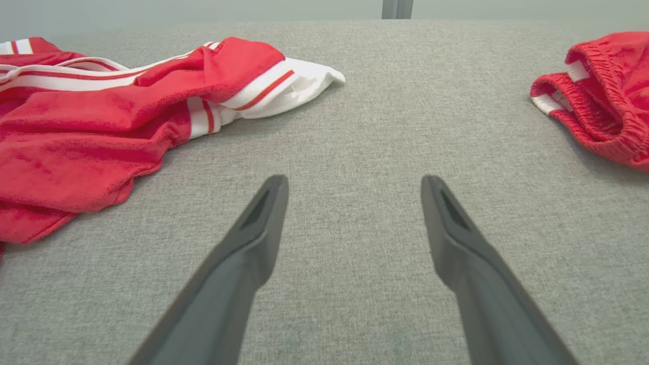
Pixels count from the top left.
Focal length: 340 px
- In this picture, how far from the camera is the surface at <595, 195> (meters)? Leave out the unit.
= 0.187
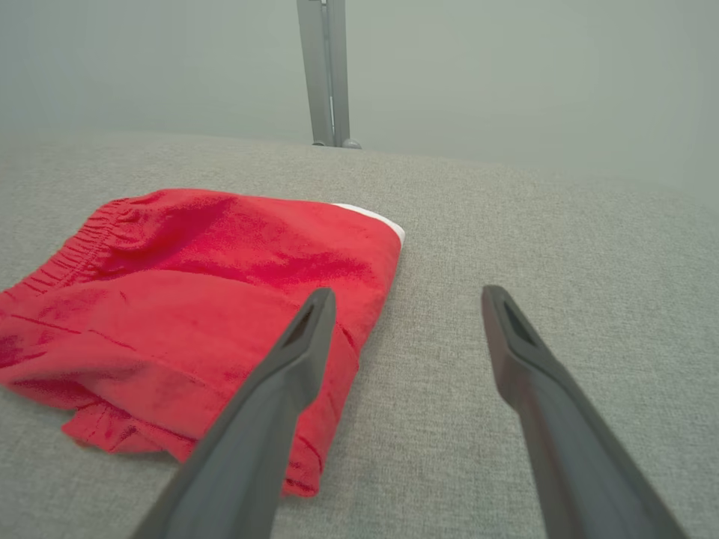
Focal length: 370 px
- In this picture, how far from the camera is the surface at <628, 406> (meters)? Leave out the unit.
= 0.177
